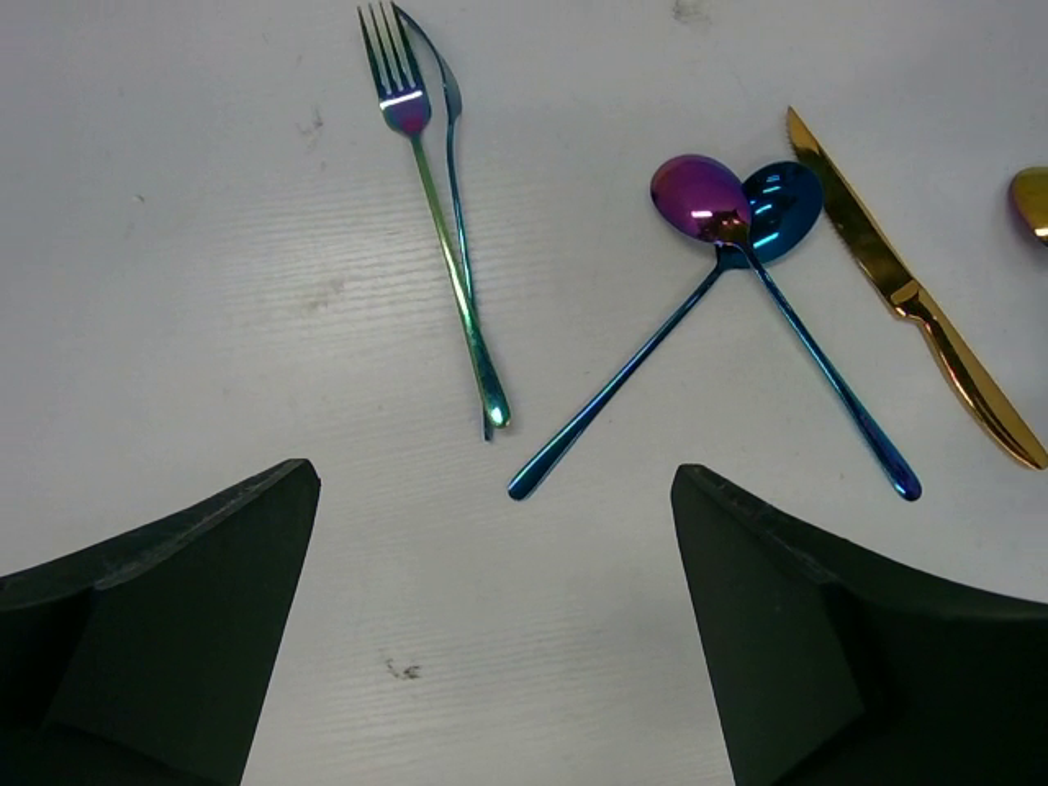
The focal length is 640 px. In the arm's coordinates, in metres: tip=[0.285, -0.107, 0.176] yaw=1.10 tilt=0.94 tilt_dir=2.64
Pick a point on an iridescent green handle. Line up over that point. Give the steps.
Iridescent green handle: at (493, 397)
Spot straight below the gripper: (493, 456)
Gap right in the picture ≈ 0.000 m
Gap up in the picture ≈ 0.028 m
Picture right, in the arm's axes = (cos(yaw), sin(yaw)) = (cos(1.10), sin(1.10)) = (0.454, 0.891)
Picture up, in the arm's axes = (-sin(yaw), cos(yaw)) = (-0.891, 0.454)
Move = gap right × picture right + gap up × picture up = 0.000 × (0.454, 0.891) + 0.028 × (-0.891, 0.454) = (-0.025, 0.013) m
Goal = tip + move = (0.285, -0.107) + (-0.025, 0.013) = (0.260, -0.094) m
Distance to move = √((-0.025)² + 0.013²) = 0.028 m
Lined up already (within 0.02 m)? 0.028 ≥ 0.02, so no
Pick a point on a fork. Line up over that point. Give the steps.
Fork: at (405, 107)
Spot straight below the gripper: (493, 456)
Gap right in the picture ≈ -0.044 m
Gap up in the picture ≈ 0.170 m
Picture right, in the arm's axes = (cos(yaw), sin(yaw)) = (cos(1.10), sin(1.10)) = (0.454, 0.891)
Picture up, in the arm's axes = (-sin(yaw), cos(yaw)) = (-0.891, 0.454)
Move = gap right × picture right + gap up × picture up = -0.044 × (0.454, 0.891) + 0.170 × (-0.891, 0.454) = (-0.171, 0.038) m
Goal = tip + move = (0.285, -0.107) + (-0.171, 0.038) = (0.114, -0.069) m
Distance to move = √((-0.171)² + 0.038²) = 0.175 m
Lined up already (within 0.02 m)? 0.175 ≥ 0.02, so no
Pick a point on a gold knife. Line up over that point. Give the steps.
Gold knife: at (907, 298)
Spot straight below the gripper: (493, 456)
Gap right in the picture ≈ 0.206 m
Gap up in the picture ≈ 0.078 m
Picture right, in the arm's axes = (cos(yaw), sin(yaw)) = (cos(1.10), sin(1.10)) = (0.454, 0.891)
Picture up, in the arm's axes = (-sin(yaw), cos(yaw)) = (-0.891, 0.454)
Move = gap right × picture right + gap up × picture up = 0.206 × (0.454, 0.891) + 0.078 × (-0.891, 0.454) = (0.024, 0.219) m
Goal = tip + move = (0.285, -0.107) + (0.024, 0.219) = (0.309, 0.112) m
Distance to move = √(0.024² + 0.219²) = 0.220 m
Lined up already (within 0.02 m)? 0.220 ≥ 0.02, so no
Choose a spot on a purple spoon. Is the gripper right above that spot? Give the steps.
Purple spoon: at (696, 192)
Spot straight below the gripper: (493, 456)
Gap right in the picture ≈ 0.096 m
Gap up in the picture ≈ 0.125 m
Picture right, in the arm's axes = (cos(yaw), sin(yaw)) = (cos(1.10), sin(1.10)) = (0.454, 0.891)
Picture up, in the arm's axes = (-sin(yaw), cos(yaw)) = (-0.891, 0.454)
Move = gap right × picture right + gap up × picture up = 0.096 × (0.454, 0.891) + 0.125 × (-0.891, 0.454) = (-0.068, 0.142) m
Goal = tip + move = (0.285, -0.107) + (-0.068, 0.142) = (0.217, 0.035) m
Distance to move = √((-0.068)² + 0.142²) = 0.157 m
Lined up (within 0.02 m)? 0.157 ≥ 0.02, so no
